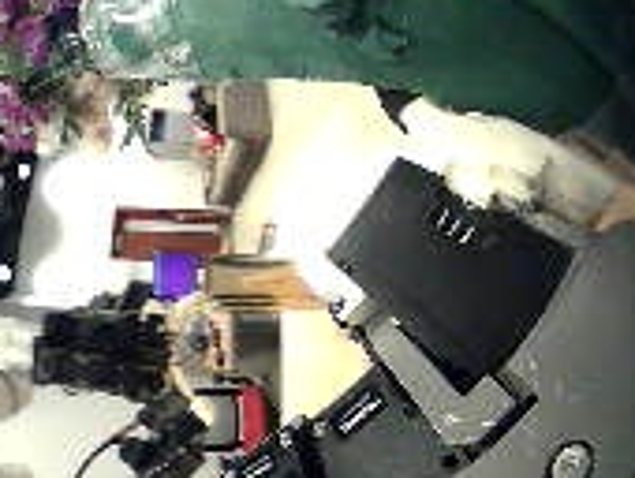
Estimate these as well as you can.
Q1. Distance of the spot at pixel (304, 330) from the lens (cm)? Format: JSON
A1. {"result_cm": 77.1}

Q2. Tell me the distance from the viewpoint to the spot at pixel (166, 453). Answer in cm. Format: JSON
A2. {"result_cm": 20.6}

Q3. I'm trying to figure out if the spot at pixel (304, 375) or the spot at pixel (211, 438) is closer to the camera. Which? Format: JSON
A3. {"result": "spot at pixel (304, 375)"}

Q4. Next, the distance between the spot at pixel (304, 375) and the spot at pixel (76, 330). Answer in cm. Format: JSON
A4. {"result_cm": 62.1}

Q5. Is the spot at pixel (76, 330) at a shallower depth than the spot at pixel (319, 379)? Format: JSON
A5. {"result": true}

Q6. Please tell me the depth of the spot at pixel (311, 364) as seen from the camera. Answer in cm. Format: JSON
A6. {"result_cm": 70.9}

